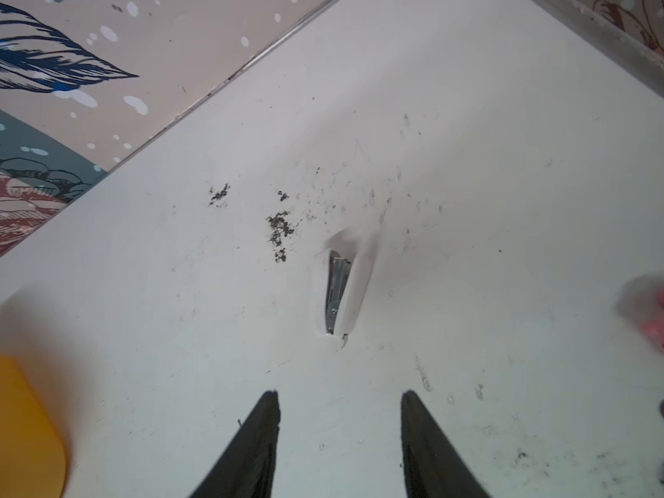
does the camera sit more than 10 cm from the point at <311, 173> yes
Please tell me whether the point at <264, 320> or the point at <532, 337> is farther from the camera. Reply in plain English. The point at <264, 320> is the more distant one.
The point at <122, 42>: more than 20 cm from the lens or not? yes
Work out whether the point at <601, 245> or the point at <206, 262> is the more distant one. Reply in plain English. Farther: the point at <206, 262>
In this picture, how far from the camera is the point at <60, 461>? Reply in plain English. Around 25.9 cm.
